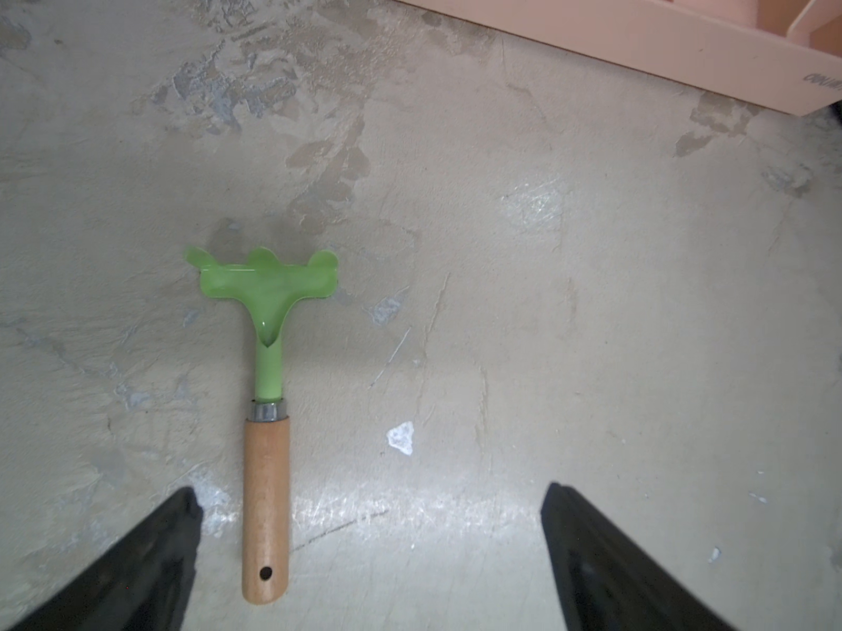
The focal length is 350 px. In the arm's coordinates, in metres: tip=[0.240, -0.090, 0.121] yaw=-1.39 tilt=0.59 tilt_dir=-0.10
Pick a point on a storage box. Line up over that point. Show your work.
Storage box: at (788, 56)
Where the gripper would land: (344, 422)
Offset right in the image ~ 0.265 m
Offset up in the image ~ 0.203 m
Image right, in the arm's axes = (cos(yaw), sin(yaw)) = (cos(-1.39), sin(-1.39)) = (0.180, -0.984)
Image up, in the arm's axes = (-sin(yaw), cos(yaw)) = (0.984, 0.180)
Move = offset right * image right + offset up * image up = 0.265 * (0.180, -0.984) + 0.203 * (0.984, 0.180) = (0.247, -0.224) m
Goal = tip + move = (0.240, -0.090) + (0.247, -0.224) = (0.487, -0.314) m
Distance to move = sqrt(0.247**2 + (-0.224)**2) = 0.333 m
Lined up before moving (within 0.02 m)? 0.333 >= 0.02, so no
